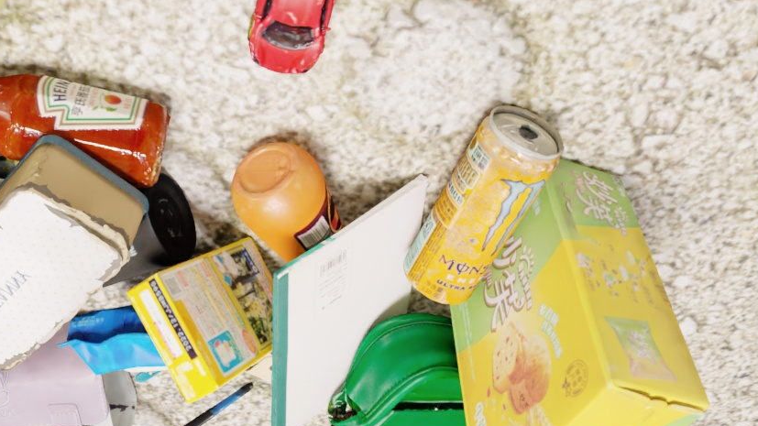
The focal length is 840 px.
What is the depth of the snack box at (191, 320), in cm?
61.1
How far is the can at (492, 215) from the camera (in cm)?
60.0
